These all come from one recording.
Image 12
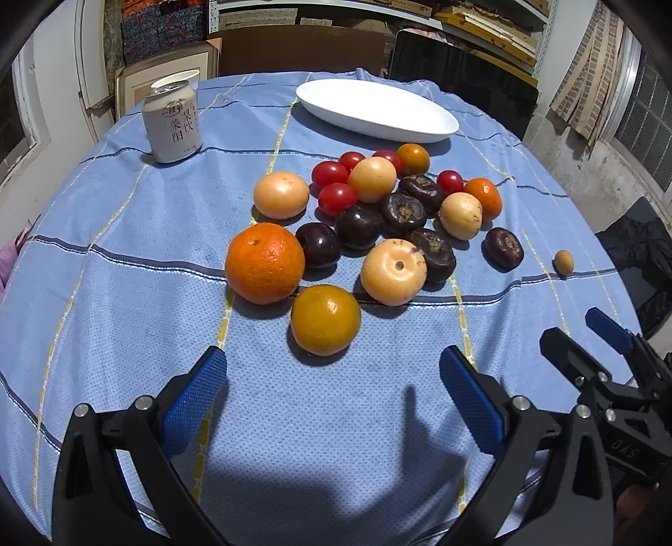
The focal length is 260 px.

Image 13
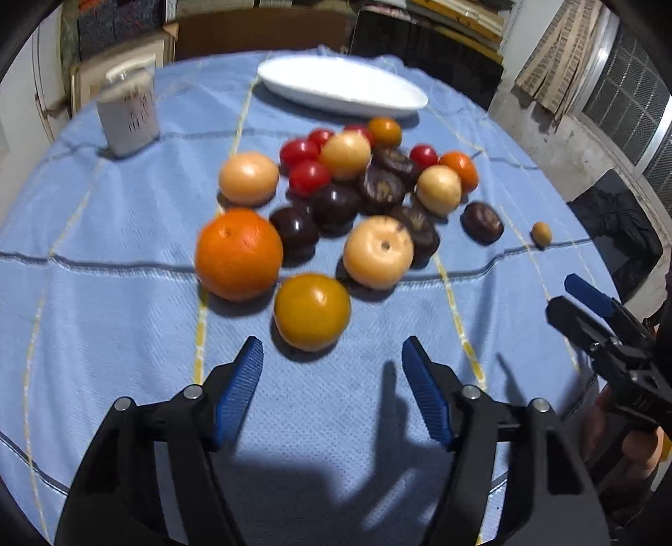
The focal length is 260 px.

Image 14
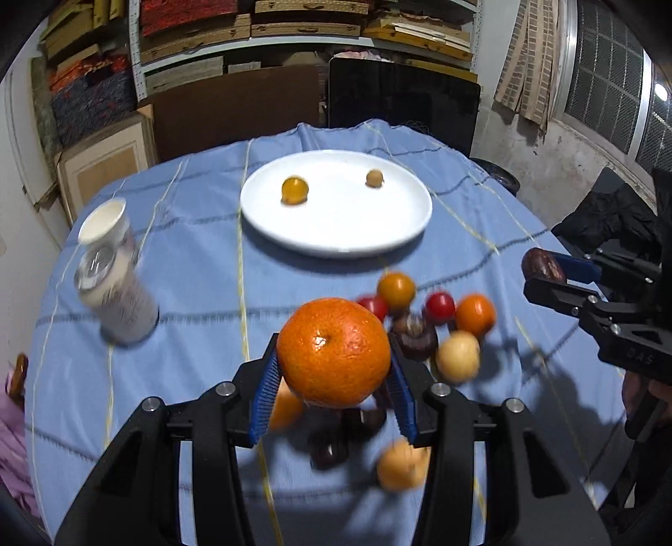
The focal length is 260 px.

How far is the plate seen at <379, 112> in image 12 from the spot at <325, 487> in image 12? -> 18.5 inches
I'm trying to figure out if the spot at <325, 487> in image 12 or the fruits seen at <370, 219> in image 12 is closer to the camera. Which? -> The spot at <325, 487> in image 12
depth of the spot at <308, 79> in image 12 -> 18.2 inches
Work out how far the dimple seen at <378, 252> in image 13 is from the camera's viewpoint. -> 5.1 inches
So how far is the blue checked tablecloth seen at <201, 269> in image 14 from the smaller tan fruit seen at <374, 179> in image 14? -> 11.0 inches
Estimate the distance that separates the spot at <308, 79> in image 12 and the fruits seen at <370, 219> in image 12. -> 19.9 inches
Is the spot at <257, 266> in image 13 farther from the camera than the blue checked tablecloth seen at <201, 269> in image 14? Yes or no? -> No
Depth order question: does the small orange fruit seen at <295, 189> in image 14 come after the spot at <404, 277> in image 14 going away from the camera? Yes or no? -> Yes
